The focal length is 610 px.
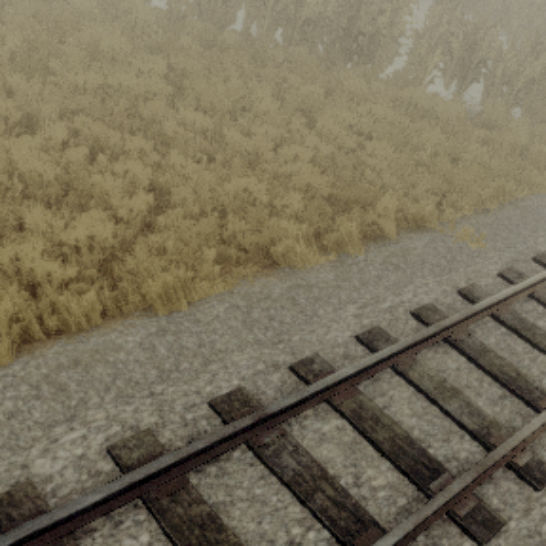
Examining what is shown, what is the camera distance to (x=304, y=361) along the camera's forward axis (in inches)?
244

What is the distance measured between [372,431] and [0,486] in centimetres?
322

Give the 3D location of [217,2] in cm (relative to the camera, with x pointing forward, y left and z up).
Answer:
(1712, 139, 657)

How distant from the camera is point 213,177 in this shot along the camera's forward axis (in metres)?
10.1

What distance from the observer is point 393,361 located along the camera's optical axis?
6.48 meters

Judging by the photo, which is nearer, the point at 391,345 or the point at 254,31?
the point at 391,345

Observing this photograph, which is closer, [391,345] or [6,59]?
[391,345]

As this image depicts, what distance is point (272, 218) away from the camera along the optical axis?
9133 millimetres

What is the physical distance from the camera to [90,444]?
483 centimetres

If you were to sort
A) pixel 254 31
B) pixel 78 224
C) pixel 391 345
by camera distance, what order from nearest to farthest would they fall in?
pixel 391 345
pixel 78 224
pixel 254 31

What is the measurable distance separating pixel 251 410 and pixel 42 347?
2.28m

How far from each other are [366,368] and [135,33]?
11649mm

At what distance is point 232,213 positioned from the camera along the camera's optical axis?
9016 millimetres

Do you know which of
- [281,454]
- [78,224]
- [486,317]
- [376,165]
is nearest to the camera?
[281,454]

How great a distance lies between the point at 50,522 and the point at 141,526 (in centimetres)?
67

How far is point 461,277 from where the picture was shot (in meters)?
8.51

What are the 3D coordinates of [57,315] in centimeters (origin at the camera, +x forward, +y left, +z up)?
(672, 235, -52)

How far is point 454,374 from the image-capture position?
665cm

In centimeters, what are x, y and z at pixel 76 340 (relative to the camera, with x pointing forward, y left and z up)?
(624, 201, -73)

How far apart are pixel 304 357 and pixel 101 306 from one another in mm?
2324

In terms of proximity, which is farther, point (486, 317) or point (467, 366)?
point (486, 317)

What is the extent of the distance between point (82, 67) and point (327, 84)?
5830mm

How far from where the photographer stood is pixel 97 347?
602 cm
